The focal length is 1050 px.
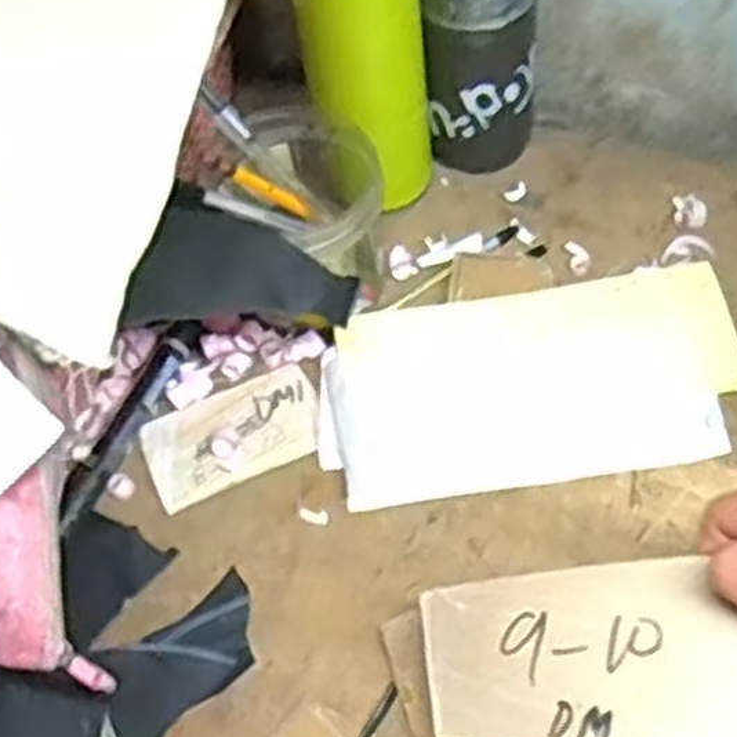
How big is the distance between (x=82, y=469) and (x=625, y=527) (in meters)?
0.278

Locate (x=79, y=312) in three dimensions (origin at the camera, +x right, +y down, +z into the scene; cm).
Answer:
(-11.3, -2.1, 44.0)

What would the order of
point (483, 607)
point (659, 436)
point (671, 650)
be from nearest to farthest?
point (671, 650)
point (483, 607)
point (659, 436)

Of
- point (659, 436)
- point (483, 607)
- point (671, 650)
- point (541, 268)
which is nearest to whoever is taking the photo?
point (671, 650)

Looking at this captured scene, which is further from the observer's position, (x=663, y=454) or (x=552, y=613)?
(x=663, y=454)

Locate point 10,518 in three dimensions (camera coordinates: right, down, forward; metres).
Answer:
(-0.138, 0.059, 0.425)

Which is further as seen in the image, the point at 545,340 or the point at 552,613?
the point at 545,340

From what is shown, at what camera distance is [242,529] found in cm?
53.9

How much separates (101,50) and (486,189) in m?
0.279

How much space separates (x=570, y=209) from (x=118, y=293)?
0.297 m

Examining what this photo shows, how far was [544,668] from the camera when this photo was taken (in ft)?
1.324

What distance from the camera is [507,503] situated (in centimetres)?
53.1

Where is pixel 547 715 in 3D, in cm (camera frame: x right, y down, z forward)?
(6.9, 13.5, 39.3)

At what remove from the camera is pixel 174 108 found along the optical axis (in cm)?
43.8

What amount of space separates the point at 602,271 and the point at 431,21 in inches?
6.46

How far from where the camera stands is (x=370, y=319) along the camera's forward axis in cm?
58.3

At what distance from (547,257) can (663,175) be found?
9.7 centimetres

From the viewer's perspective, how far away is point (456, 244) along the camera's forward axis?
61.0 centimetres

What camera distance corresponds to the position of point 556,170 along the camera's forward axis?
0.650 metres

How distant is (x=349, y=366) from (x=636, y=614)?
23.4 cm

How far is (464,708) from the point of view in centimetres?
41.9

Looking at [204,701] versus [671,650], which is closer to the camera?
[671,650]

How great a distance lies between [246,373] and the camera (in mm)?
583
